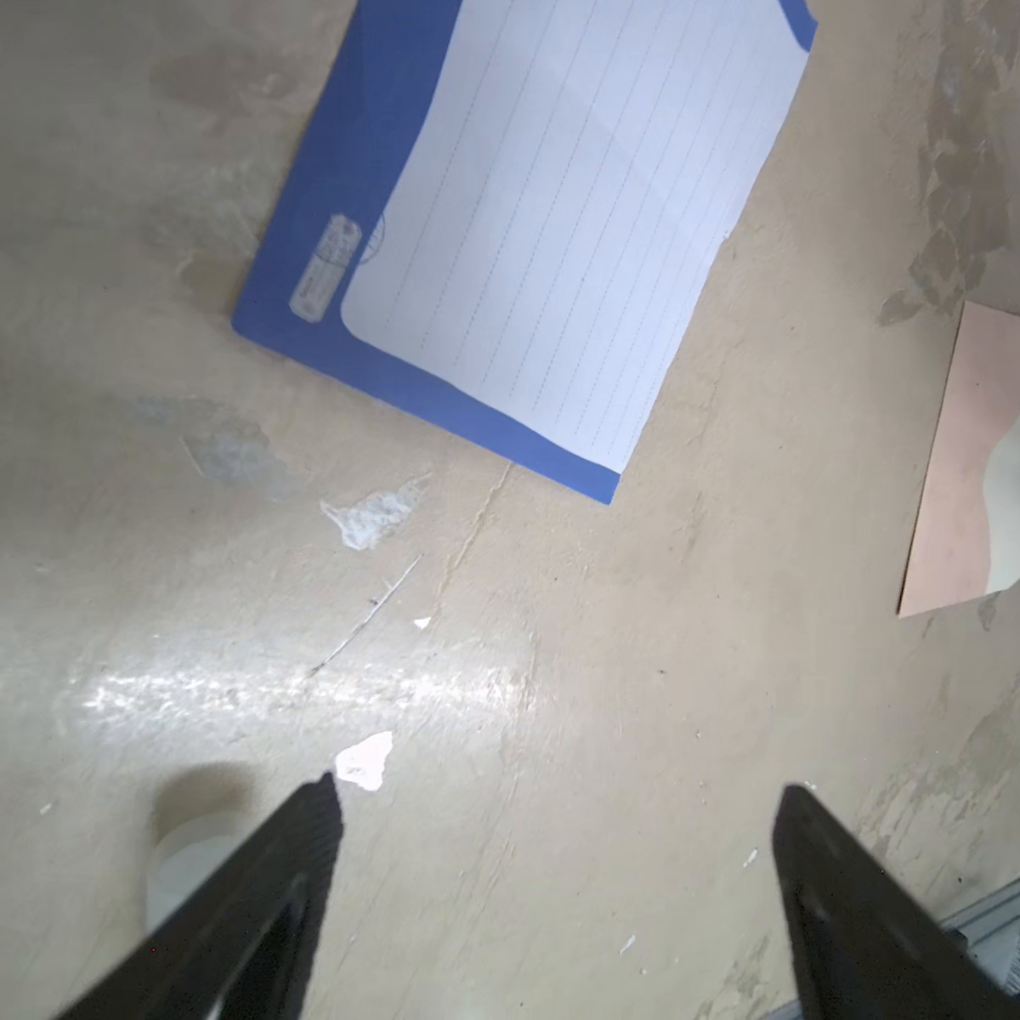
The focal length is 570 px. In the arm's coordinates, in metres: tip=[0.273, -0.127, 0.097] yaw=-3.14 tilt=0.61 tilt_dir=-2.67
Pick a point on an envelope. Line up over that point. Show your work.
Envelope: at (1005, 443)
Spot straight below the gripper: (388, 627)
Offset right in the image ≈ 0.373 m
Offset up in the image ≈ 0.027 m
Image right, in the arm's axes = (cos(yaw), sin(yaw)) = (cos(-3.14), sin(-3.14)) = (-1.000, -0.002)
Image up, in the arm's axes = (-sin(yaw), cos(yaw)) = (0.002, -1.000)
Move = offset right × image right + offset up × image up = 0.373 × (-1.000, -0.002) + 0.027 × (0.002, -1.000) = (-0.373, -0.028) m
Goal = tip + move = (0.273, -0.127) + (-0.373, -0.028) = (-0.100, -0.155) m
Distance to move = √((-0.373)² + (-0.028)²) = 0.374 m
Lined up before moving (within 0.02 m)? 0.374 ≥ 0.02, so no
